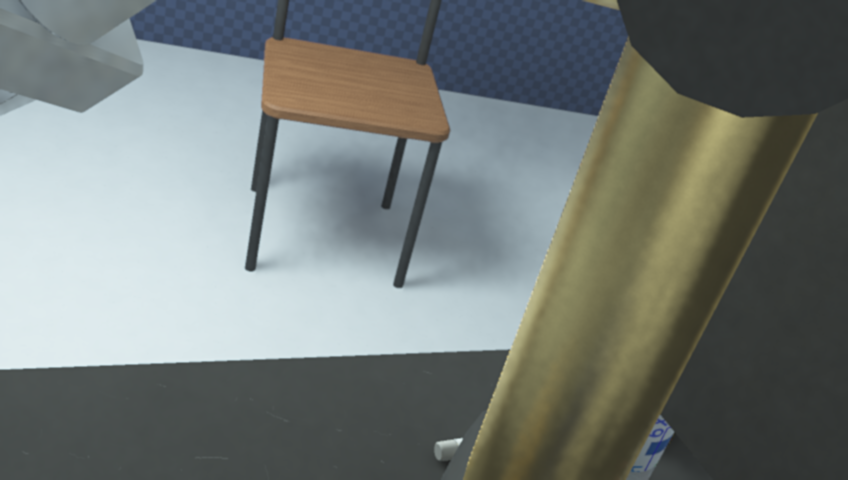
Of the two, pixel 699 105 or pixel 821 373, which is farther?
pixel 821 373

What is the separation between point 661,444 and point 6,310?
1.647 meters

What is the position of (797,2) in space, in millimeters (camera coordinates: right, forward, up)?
(106, 250, 67)

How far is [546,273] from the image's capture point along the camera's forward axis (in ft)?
1.179

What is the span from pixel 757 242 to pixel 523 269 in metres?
2.044

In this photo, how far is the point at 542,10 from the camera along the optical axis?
3293mm

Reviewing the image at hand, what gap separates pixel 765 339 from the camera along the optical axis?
1.512 ft

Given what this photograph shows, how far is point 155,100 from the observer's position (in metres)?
2.826

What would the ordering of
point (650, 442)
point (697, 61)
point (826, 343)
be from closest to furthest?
point (697, 61), point (826, 343), point (650, 442)

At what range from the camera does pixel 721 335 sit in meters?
0.488

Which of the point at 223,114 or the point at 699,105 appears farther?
the point at 223,114

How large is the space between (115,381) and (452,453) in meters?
0.257

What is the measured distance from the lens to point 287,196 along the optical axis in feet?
8.312

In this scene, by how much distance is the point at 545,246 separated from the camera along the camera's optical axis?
2634 mm

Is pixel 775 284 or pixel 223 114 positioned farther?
pixel 223 114

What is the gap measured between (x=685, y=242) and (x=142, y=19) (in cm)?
312.2

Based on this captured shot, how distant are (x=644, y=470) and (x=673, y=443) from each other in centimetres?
10.6

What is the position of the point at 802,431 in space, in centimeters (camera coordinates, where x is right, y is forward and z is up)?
(18.9, 44.3, -9.6)

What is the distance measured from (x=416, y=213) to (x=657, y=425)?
156.5cm

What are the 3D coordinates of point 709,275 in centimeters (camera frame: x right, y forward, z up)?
(10.5, 32.5, -1.3)

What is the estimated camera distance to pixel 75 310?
1945 millimetres

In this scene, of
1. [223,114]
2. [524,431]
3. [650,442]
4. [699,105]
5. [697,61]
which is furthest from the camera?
[223,114]

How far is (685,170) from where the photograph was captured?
299mm
